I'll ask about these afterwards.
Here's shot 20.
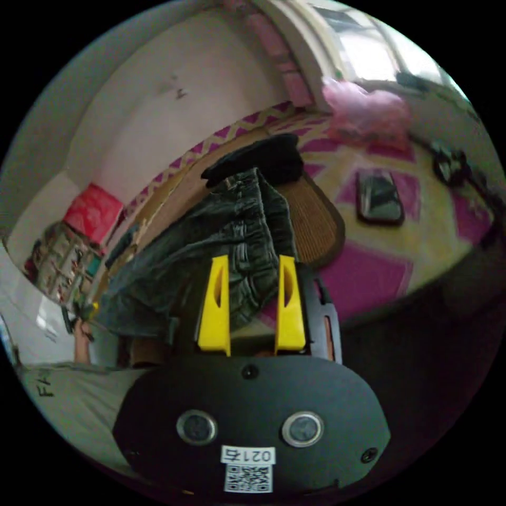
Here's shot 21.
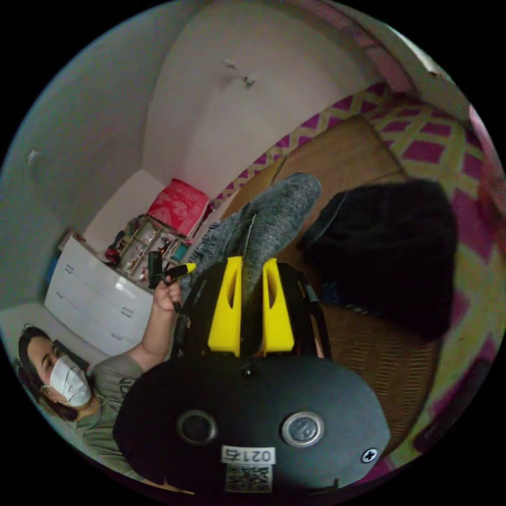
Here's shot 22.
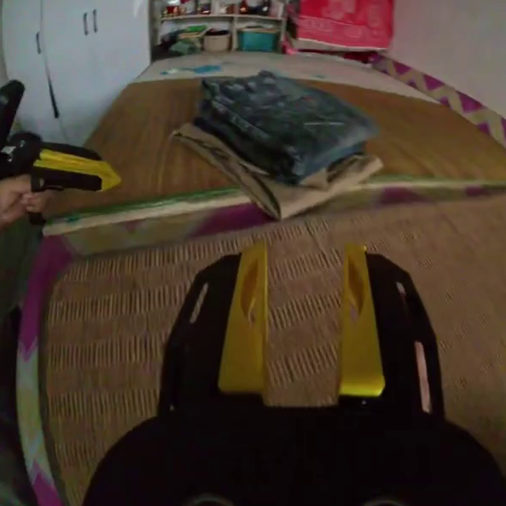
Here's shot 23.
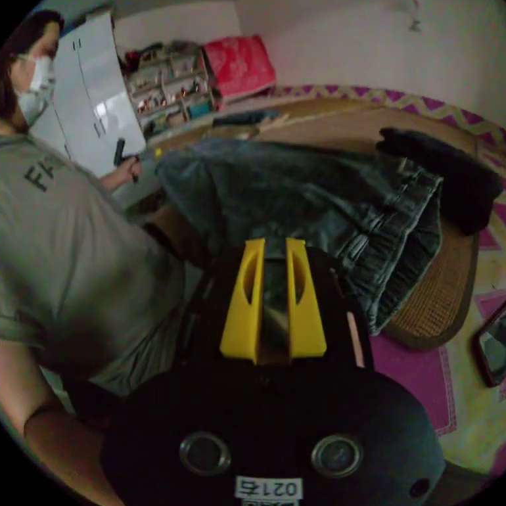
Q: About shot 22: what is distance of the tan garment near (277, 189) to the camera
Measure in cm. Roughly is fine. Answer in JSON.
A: {"value_cm": 52}
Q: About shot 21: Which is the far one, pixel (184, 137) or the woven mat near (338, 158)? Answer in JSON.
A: {"value": "pixel (184, 137)"}
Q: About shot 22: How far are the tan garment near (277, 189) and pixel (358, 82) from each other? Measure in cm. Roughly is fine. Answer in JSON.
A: {"value_cm": 174}
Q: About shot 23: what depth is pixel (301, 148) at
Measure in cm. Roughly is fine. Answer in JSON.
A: {"value_cm": 69}
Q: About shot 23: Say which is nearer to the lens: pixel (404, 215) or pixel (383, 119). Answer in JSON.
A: {"value": "pixel (404, 215)"}
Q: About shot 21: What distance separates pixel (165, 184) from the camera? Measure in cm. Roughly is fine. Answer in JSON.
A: {"value_cm": 358}
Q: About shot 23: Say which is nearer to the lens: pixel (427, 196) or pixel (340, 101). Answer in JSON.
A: {"value": "pixel (427, 196)"}
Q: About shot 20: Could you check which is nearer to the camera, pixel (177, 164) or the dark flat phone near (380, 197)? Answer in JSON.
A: {"value": "dark flat phone near (380, 197)"}
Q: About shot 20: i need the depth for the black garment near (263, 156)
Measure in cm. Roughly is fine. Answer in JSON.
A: {"value_cm": 48}
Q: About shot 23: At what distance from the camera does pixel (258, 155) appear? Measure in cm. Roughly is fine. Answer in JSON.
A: {"value_cm": 71}
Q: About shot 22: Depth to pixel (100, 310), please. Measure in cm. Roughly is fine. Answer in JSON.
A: {"value_cm": 39}
